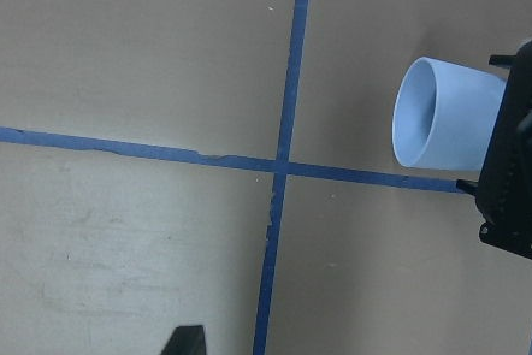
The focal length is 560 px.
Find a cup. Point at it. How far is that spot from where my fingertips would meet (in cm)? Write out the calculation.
Where the fingertips would meet: pixel (373, 336), depth ≈ 15.9 cm
Cup: pixel (443, 112), depth ≈ 36.6 cm
Forward = object depth - fingertip depth = 36.6 - 15.9 = 20.7 cm
Right of the fingertips ≈ 6.0 cm
Down from the fingertips ≈ -9.6 cm
Total distance = sqrt(forward^2 + right^2 + down^2) = sqrt(20.7^2 + 6.0^2 + (-9.6)^2) = 23.6 cm
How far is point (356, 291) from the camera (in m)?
0.459
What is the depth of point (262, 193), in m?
0.435
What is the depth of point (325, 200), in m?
0.442
